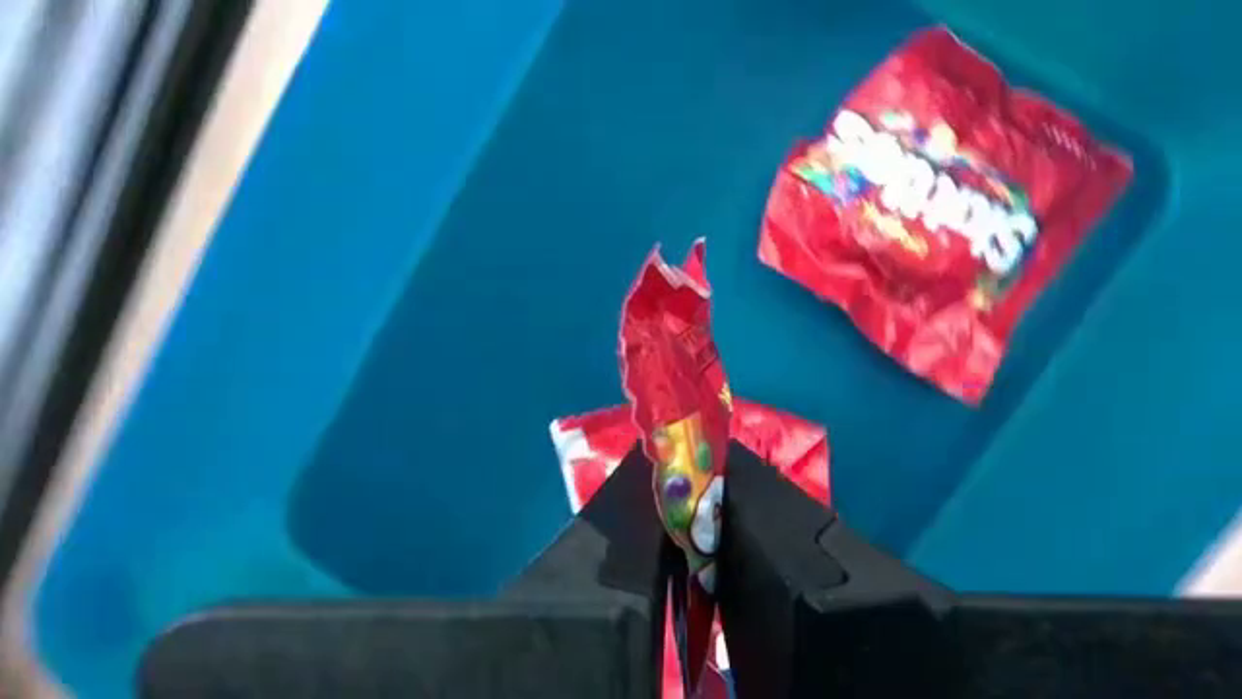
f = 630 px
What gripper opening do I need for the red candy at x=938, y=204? The true width of the red candy at x=938, y=204 is 7.0 cm.
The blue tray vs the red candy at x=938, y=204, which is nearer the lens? Between the blue tray and the red candy at x=938, y=204, the one more in the foreground is the red candy.
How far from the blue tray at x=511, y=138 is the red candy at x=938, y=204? A string stretched from the red candy at x=938, y=204 to the blue tray at x=511, y=138 would measure 11.6 cm.
